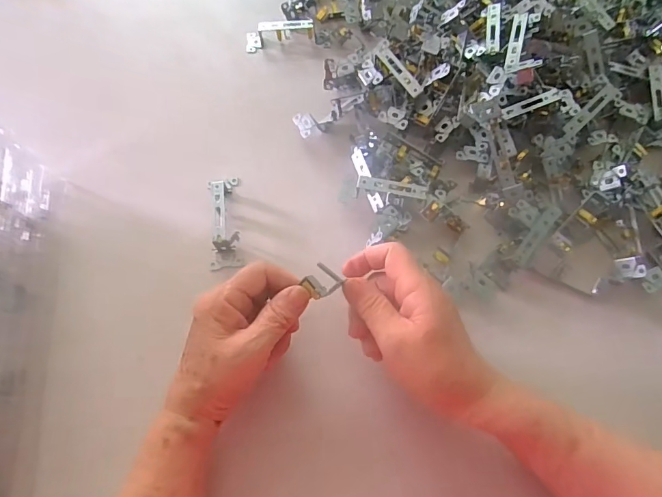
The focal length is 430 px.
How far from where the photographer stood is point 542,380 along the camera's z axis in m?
0.367

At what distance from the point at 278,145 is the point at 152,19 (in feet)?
0.948

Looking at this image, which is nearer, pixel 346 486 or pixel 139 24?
pixel 346 486

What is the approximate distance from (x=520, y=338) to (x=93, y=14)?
67.7 centimetres

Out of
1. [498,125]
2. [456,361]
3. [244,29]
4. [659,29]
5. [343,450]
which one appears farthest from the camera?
[244,29]

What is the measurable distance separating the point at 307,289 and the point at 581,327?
0.262 metres

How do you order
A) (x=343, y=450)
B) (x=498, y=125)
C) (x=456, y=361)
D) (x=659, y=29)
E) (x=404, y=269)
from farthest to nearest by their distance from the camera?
(x=659, y=29) > (x=498, y=125) > (x=343, y=450) > (x=404, y=269) > (x=456, y=361)

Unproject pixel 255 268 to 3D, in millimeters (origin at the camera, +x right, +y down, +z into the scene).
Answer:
(-57, 15, 331)

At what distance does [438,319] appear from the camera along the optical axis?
0.970 ft

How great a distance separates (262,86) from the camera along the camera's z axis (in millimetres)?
523

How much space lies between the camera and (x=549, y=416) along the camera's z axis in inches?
11.31

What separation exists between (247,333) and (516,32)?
15.77 inches

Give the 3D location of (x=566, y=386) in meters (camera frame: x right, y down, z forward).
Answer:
(0.212, 0.124, 0.369)

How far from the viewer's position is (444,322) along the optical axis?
0.971 ft

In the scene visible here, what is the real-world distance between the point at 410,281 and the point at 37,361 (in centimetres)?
33.5

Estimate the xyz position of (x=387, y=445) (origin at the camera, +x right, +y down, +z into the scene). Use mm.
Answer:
(49, 165, 352)

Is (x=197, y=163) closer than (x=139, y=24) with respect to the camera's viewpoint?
Yes

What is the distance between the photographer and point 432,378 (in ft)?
0.959

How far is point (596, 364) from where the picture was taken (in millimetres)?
375

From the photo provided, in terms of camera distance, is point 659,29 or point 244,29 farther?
point 244,29

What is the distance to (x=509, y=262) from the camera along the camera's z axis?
1.285 feet

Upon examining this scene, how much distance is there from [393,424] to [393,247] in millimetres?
151

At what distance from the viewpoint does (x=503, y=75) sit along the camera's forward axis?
42.1 cm
